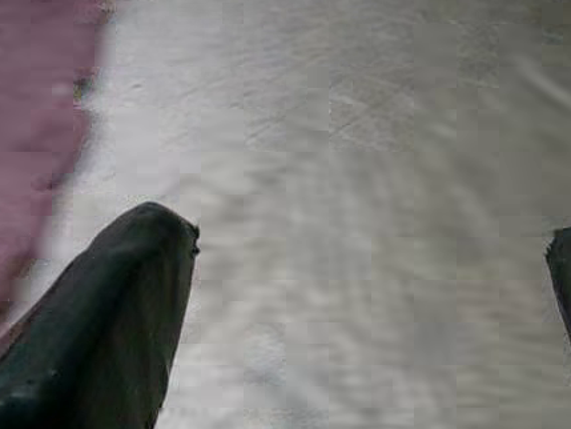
**What distance is the spot at (43, 163) from the camera at?**
750 millimeters

**Could you work out the distance between the spot at (43, 163) and the spot at (563, 293)?**
757 millimeters

**What depth does the camera see the spot at (344, 321) at?**
538 millimeters

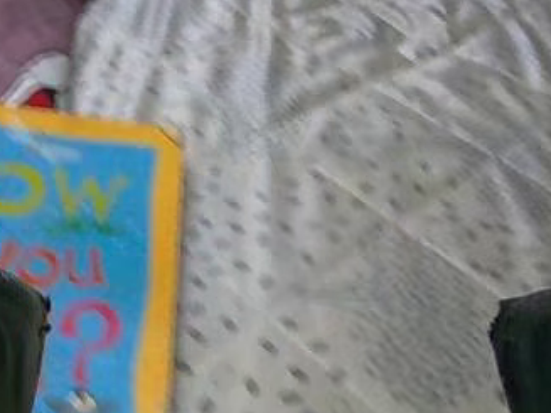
**What distance is the spot at (0, 66) from the camera at?**
365 millimeters

**Could you work out the distance between the spot at (253, 258) and the spot at (0, 66)?**
174 millimeters

**What depth does the camera see the spot at (224, 260) at?**
322 millimeters

